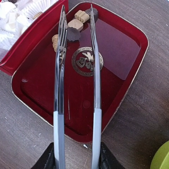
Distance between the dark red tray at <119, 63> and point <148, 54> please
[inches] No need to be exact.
Approx. 3 in.
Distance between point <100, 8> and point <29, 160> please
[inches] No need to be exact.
Approx. 13 in.
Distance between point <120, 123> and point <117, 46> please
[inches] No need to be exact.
Approx. 6 in.
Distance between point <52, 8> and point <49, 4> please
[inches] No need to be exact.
Approx. 3 in.
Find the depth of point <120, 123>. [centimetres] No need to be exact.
Approx. 19 cm.
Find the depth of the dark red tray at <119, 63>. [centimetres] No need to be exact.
Approx. 21 cm.
